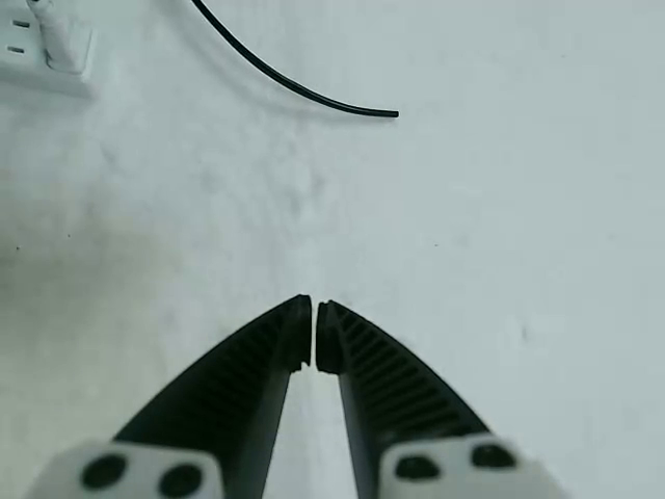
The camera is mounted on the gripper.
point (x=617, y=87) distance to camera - 0.287 m
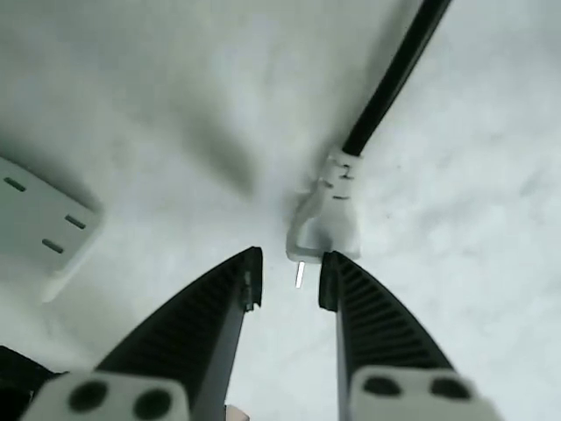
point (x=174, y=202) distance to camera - 0.138 m
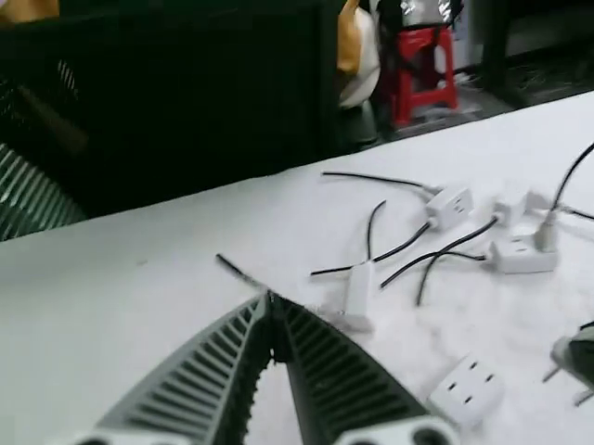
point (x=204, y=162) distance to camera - 0.567 m
